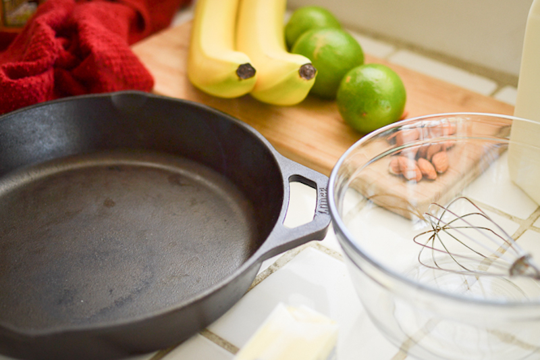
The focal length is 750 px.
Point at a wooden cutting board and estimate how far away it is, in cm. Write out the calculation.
Pixel: (308, 117)
Edge pixels: (156, 82), (510, 112)
Apparent size = √((510 - 156)² + (112 - 82)²) = 355 px
True size ≈ 31.1 cm
Depth = focal length · true size / apparent size = 750 · 31.1 / 355 = 65.7 cm
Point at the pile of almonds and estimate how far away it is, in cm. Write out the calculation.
Pixel: (422, 153)
Edge pixels: (390, 173), (455, 129)
Apparent size = √((455 - 390)² + (173 - 129)²) = 78 px
True size ≈ 5.4 cm
Depth = focal length · true size / apparent size = 750 · 5.4 / 78 = 51.9 cm
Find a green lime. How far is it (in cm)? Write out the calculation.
Pixel: (370, 97)
Edge pixels: (341, 115), (400, 78)
Apparent size = √((400 - 341)² + (115 - 78)²) = 70 px
True size ≈ 5.5 cm
Depth = focal length · true size / apparent size = 750 · 5.5 / 70 = 58.9 cm
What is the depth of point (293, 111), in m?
0.653
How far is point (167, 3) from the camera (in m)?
0.791
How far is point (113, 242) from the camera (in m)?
0.523
